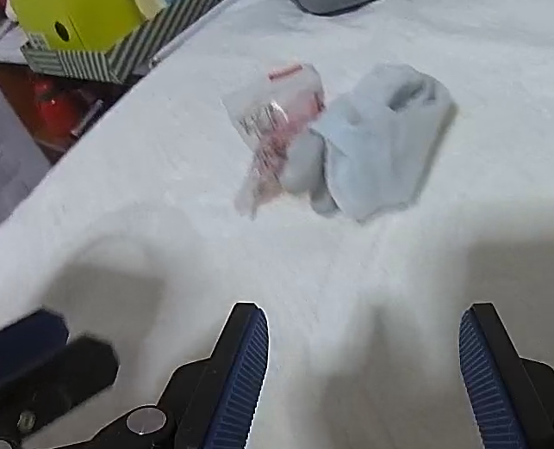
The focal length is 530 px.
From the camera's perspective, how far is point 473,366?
10.5 cm

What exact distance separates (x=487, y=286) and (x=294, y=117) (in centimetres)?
12.2

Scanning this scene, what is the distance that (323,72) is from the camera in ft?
1.159

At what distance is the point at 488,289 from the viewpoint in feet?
0.683

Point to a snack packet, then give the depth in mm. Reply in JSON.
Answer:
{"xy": [277, 125], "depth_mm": 255}

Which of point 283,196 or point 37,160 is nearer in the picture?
point 283,196

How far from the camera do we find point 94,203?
0.342 metres

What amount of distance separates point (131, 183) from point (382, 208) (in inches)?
6.91

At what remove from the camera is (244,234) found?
0.278 metres

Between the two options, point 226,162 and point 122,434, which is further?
point 226,162

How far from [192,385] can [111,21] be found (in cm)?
51.3

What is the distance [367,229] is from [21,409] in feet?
0.574

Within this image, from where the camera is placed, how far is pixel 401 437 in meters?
0.182

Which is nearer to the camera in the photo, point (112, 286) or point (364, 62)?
point (112, 286)

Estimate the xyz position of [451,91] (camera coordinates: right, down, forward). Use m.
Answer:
(0.103, -0.079, 0.297)

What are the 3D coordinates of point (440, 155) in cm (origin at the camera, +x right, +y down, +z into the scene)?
(8.5, -3.6, 26.7)

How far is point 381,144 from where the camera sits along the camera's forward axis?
0.759 feet

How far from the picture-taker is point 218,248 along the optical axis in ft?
0.912
